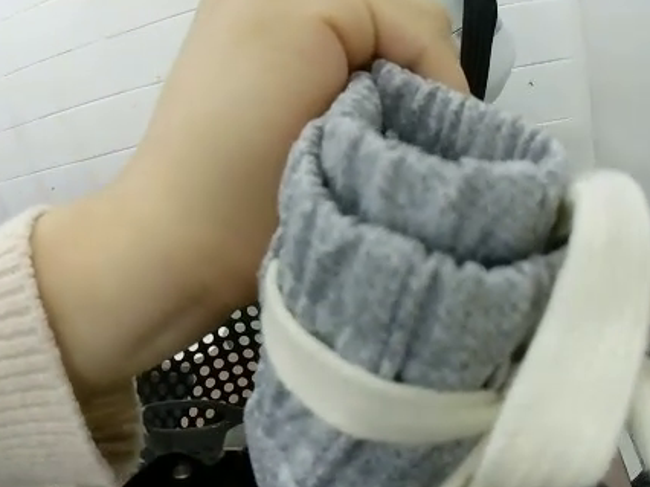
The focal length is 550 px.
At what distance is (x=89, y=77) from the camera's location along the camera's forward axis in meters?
1.630

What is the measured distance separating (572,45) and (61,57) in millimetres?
1622

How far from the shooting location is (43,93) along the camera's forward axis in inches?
65.30

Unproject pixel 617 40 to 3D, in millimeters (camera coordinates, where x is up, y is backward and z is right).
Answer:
(601, -1443, 904)

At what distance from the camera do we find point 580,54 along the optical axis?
58.19 inches

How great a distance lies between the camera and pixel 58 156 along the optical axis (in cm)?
176.9

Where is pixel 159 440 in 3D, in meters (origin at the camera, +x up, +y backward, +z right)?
(-0.190, -0.490, -0.155)

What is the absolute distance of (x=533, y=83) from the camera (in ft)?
5.056

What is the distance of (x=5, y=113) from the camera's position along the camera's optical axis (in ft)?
5.570

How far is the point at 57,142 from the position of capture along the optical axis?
1.742m

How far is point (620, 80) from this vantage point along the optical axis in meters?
1.502

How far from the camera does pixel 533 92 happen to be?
1556 millimetres

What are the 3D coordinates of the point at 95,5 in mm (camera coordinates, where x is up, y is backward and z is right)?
(747, -1519, -719)
